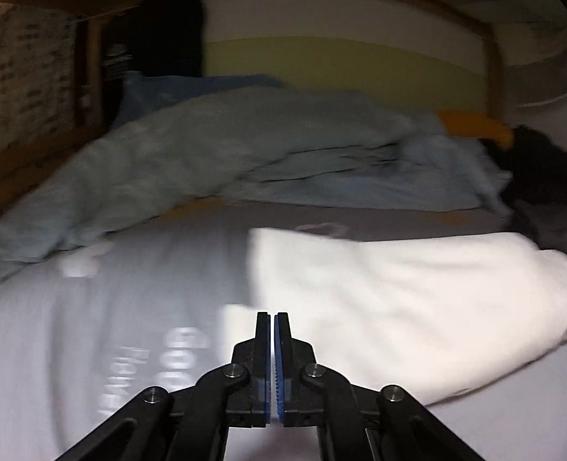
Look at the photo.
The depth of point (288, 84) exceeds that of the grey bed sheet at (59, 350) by 77.8 cm.
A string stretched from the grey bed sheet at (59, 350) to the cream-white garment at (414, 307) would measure 34.9 cm.
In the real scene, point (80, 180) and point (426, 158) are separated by 91.7 cm, point to point.
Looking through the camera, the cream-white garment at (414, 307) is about 17.6 cm away.
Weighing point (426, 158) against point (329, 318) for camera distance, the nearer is point (329, 318).
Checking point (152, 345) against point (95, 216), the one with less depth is point (152, 345).
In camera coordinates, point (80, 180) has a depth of 45.1 cm.
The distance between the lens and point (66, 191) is 41.2 cm.
